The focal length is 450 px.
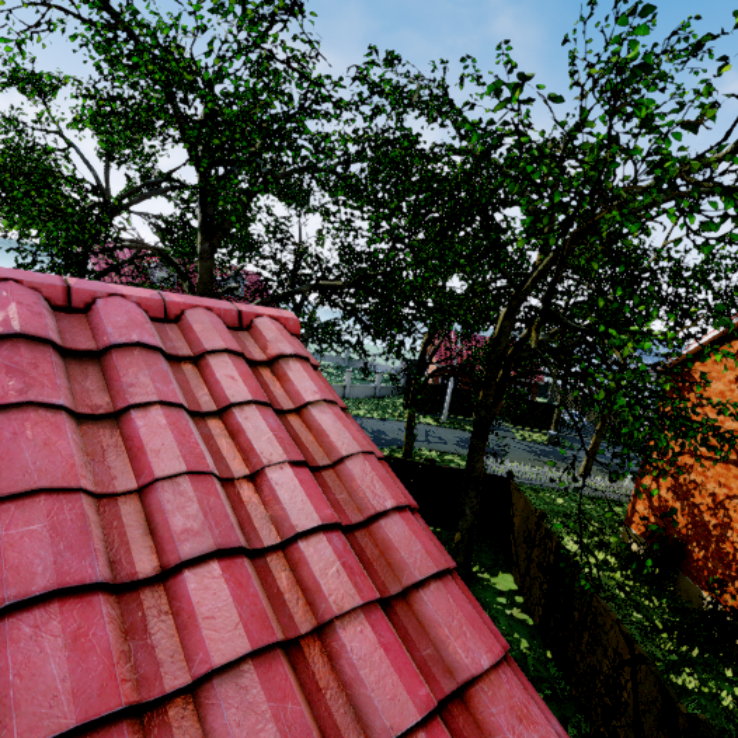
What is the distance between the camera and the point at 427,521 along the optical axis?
52.5 feet

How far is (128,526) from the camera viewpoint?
186 centimetres

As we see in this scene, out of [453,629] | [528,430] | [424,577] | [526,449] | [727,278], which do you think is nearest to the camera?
[453,629]

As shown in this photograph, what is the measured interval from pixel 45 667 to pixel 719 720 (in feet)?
41.7

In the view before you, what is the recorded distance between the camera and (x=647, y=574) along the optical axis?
14725 millimetres

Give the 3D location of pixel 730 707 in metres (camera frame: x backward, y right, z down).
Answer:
(-9.29, 7.88, 7.41)

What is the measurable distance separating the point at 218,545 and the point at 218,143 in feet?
32.0

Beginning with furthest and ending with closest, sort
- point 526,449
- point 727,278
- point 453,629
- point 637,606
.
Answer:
point 526,449, point 637,606, point 727,278, point 453,629

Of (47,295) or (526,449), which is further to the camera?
(526,449)

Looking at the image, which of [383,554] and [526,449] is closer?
[383,554]

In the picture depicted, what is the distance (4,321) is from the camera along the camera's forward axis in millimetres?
2332

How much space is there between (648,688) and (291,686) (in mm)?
8126

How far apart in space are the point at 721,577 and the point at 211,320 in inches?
618

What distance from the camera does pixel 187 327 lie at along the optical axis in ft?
10.4

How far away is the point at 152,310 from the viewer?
10.3ft

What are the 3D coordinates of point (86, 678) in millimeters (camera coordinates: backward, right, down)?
(-1334, -873, 958)

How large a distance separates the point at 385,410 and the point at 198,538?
3472cm

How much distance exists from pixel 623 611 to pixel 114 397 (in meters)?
14.7

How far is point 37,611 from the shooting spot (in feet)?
4.68

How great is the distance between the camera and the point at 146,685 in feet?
4.78

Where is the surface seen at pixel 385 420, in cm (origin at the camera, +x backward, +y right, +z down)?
(-3340, 121, 395)

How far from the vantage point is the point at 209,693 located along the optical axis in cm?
151

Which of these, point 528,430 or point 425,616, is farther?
point 528,430
